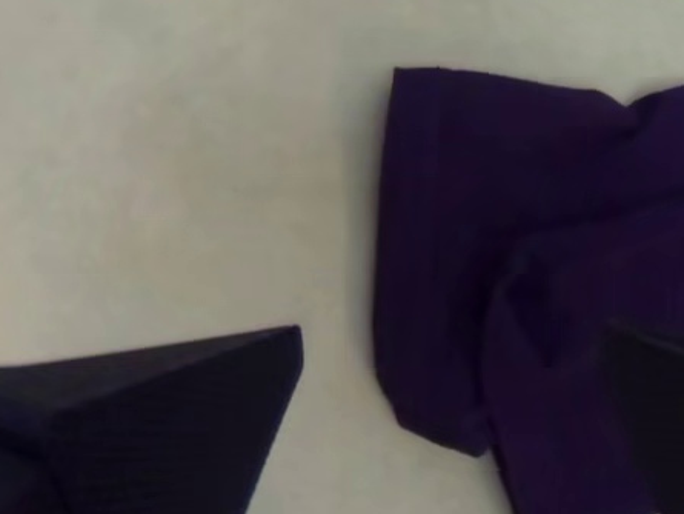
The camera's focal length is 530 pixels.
Of the spot at pixel 326,114 and the spot at pixel 175,430, nearest the camera position is the spot at pixel 175,430.
Comparing the spot at pixel 563,216 with the spot at pixel 217,414, the nearer to the camera is the spot at pixel 217,414.
In this image, the depth of the spot at pixel 569,350 is roughly 19.3 cm.
Measured in 3D, the distance from the spot at pixel 563,216 to the spot at pixel 217,414 is 16.2 cm.
In camera coordinates, the spot at pixel 652,53 has a depth of 22.9 cm.
Looking through the camera, the spot at pixel 484,63 is about 21.9 cm away.
